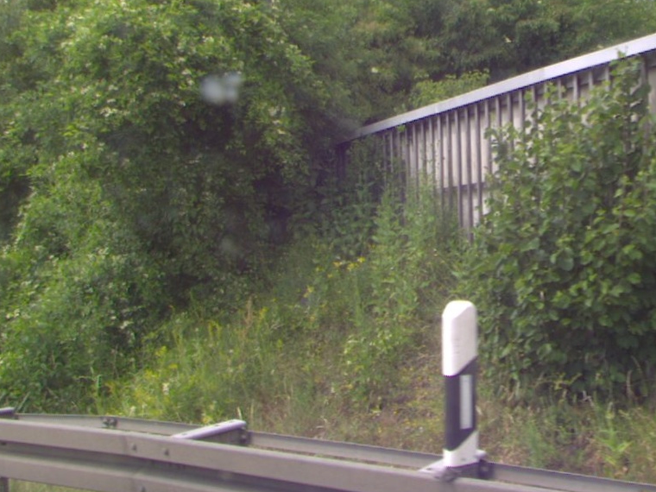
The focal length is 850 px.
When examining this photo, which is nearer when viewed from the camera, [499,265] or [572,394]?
[572,394]

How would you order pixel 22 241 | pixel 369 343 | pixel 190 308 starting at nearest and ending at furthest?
pixel 369 343
pixel 190 308
pixel 22 241

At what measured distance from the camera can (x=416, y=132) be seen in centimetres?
979

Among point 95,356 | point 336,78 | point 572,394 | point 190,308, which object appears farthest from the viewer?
point 336,78

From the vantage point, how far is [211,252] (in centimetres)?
1036

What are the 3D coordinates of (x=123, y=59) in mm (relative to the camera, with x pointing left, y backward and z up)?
(2128, -9296, 1886)

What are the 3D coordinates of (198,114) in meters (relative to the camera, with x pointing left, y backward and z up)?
(1.41, -9.62, 1.39)

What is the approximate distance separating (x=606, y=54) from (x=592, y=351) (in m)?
2.26

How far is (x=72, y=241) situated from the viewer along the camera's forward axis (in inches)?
494

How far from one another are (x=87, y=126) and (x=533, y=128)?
4.86m

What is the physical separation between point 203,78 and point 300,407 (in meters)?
3.83

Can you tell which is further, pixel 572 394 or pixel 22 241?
pixel 22 241

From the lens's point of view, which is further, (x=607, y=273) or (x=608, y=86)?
(x=608, y=86)

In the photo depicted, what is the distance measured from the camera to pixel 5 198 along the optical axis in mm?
13707

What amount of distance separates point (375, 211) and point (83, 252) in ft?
14.7

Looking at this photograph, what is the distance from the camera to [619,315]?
5.68 meters

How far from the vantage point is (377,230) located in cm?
931

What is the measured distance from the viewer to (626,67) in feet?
19.7

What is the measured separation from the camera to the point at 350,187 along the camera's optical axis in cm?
1062

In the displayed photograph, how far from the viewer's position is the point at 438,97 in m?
10.1

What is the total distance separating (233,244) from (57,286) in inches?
90.3

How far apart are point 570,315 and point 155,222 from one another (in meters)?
6.21

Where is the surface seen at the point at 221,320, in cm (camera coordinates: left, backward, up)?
(123, -1014, -85)
